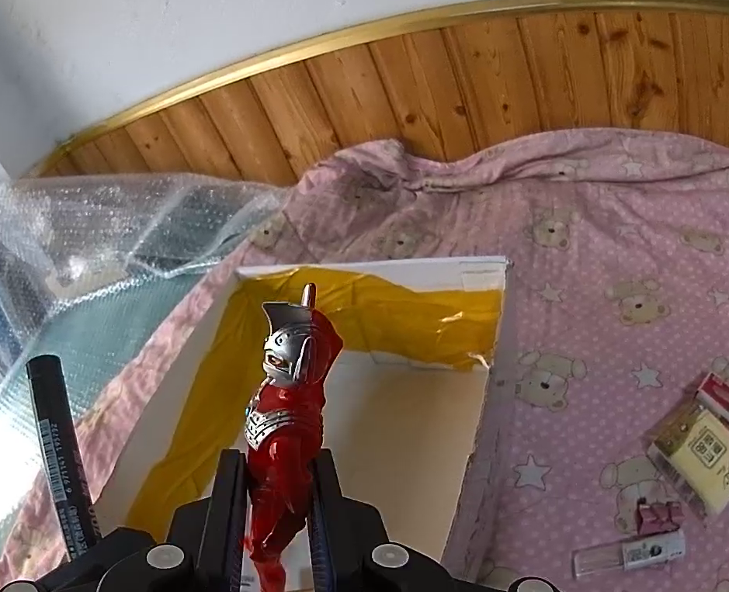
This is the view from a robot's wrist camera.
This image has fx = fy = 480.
**Question:** Give the depth of pixel (153, 154) relative to the camera.
(A) 44.5 cm (B) 26.4 cm (C) 74.9 cm (D) 15.7 cm
**Answer:** C

**Question:** In this picture, how far from the camera is pixel (430, 183)?
(A) 107.4 cm (B) 60.4 cm
**Answer:** B

**Question:** Under 33 cm from the camera, pixel (249, 143)?
(A) Yes (B) No
**Answer:** B

**Question:** Camera distance of pixel (599, 364)?
(A) 135.3 cm (B) 56.4 cm (C) 87.3 cm (D) 36.4 cm
**Answer:** D

**Question:** What's the camera depth reading for pixel (199, 254)?
(A) 133.1 cm (B) 66.7 cm (C) 33.4 cm (D) 16.7 cm
**Answer:** B

**Question:** For this image, determine the depth of pixel (148, 13).
(A) 26.6 cm (B) 12.7 cm (C) 55.7 cm
**Answer:** C

**Question:** Find the distance between pixel (622, 74) and the camera.
(A) 16.6 cm (B) 45.2 cm (C) 27.4 cm
**Answer:** B

